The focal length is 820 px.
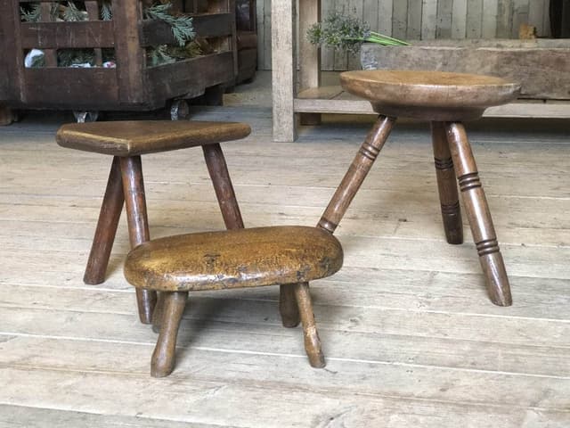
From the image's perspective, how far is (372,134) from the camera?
172 centimetres

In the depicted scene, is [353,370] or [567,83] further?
[567,83]

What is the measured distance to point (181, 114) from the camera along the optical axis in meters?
3.82

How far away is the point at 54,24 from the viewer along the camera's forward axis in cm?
337

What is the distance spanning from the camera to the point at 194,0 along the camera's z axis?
4062 millimetres

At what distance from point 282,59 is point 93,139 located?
186 centimetres

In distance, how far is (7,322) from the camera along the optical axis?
1.55 m

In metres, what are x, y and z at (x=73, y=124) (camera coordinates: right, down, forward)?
(-0.44, -0.18, 1.69)

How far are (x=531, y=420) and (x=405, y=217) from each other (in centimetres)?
112

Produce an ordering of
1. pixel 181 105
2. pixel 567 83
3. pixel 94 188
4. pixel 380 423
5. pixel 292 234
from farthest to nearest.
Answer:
pixel 181 105, pixel 567 83, pixel 94 188, pixel 292 234, pixel 380 423

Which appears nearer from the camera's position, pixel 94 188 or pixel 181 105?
pixel 94 188

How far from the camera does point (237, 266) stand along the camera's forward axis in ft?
4.17

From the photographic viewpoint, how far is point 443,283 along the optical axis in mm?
1747

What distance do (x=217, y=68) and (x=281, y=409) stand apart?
3111 millimetres

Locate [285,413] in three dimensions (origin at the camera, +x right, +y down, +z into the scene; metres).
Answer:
(0.00, 0.29, 1.19)

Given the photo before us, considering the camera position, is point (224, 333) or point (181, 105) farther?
point (181, 105)

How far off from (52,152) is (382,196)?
1.45 m

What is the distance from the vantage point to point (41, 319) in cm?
157

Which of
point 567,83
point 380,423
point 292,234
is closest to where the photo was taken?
point 380,423

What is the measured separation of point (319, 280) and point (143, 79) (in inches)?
72.8

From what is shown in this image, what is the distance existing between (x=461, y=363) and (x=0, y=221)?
4.60 feet

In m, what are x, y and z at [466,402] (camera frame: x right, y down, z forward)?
(0.27, 0.28, 1.23)

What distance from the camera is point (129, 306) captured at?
163 centimetres
